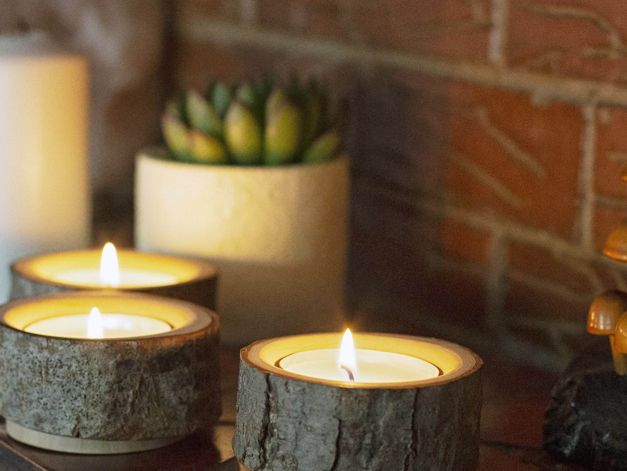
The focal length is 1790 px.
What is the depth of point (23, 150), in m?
0.75
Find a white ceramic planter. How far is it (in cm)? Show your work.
Location: (254, 238)
Edges: (136, 173), (344, 288)
Size in the image = sqrt((344 - 136)**2 + (288 - 173)**2) = 238 px
Physical size ~ 9.5 cm
Distance from the camera = focal length * physical size / size in the image = 1790 * 9.5 / 238 = 71.4 cm
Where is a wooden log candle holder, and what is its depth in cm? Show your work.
Location: (360, 424)
Edges: (237, 421), (476, 426)
Size in the image = sqrt((476 - 237)**2 + (426 - 421)**2) = 239 px
Physical size ~ 7.2 cm
Distance from the camera = focal length * physical size / size in the image = 1790 * 7.2 / 239 = 53.9 cm
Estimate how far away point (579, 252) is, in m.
0.70
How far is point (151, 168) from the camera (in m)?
0.72
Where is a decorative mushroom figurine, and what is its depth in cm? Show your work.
Location: (609, 321)
Edges: (606, 291), (617, 374)
Size in the image = sqrt((617 - 606)**2 + (374 - 291)**2) = 84 px
Physical size ~ 2.7 cm
Distance from the camera = focal length * physical size / size in the image = 1790 * 2.7 / 84 = 57.5 cm
